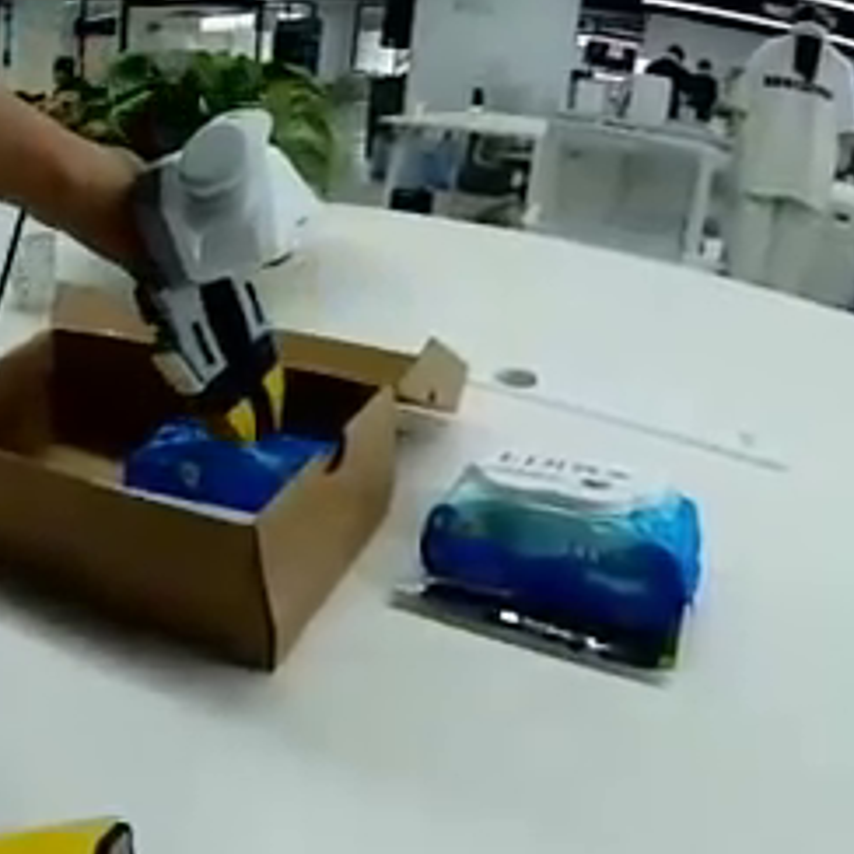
please estimate depth for the white table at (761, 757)
A rough figure will do.
0.33 m
Checking: how far is the plant from my camera right now? A rough figure will do.
0.65 m
Which is more close to camera, the wipes pack or the box?
the box
Width of the wipes pack please. A rough figure will do.
0.09 m
